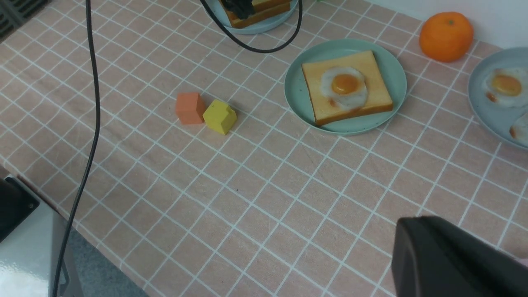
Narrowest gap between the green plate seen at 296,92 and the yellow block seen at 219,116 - 8.4 cm
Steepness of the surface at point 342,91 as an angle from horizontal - 13°
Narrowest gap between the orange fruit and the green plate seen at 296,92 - 4.2 cm
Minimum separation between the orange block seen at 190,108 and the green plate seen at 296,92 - 12.7 cm
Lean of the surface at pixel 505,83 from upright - 87°
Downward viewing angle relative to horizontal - 58°
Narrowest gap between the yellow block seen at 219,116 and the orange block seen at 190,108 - 1.4 cm
